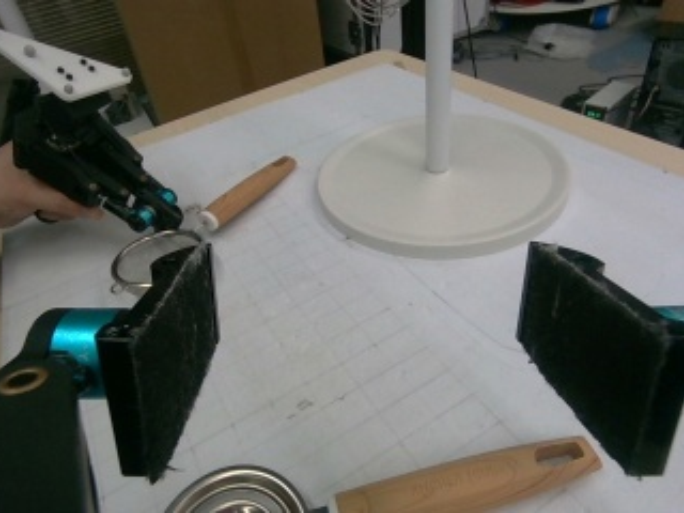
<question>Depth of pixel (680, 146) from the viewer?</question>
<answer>142.5 cm</answer>
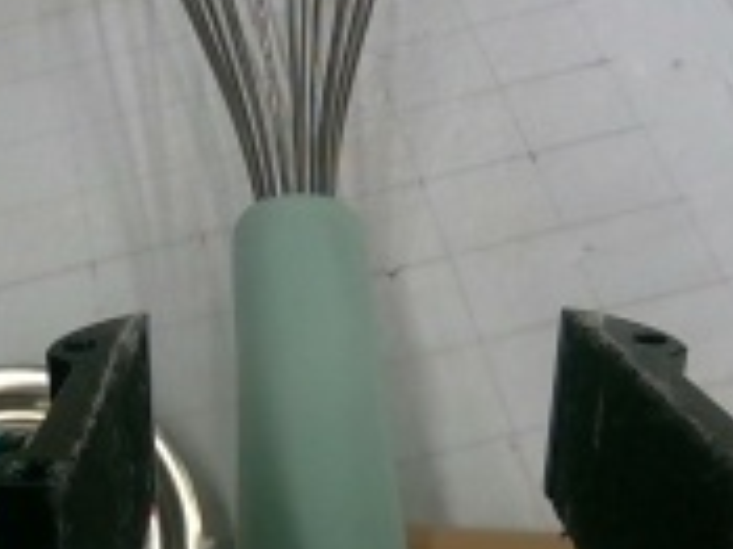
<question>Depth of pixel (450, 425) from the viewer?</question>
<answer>16.5 cm</answer>
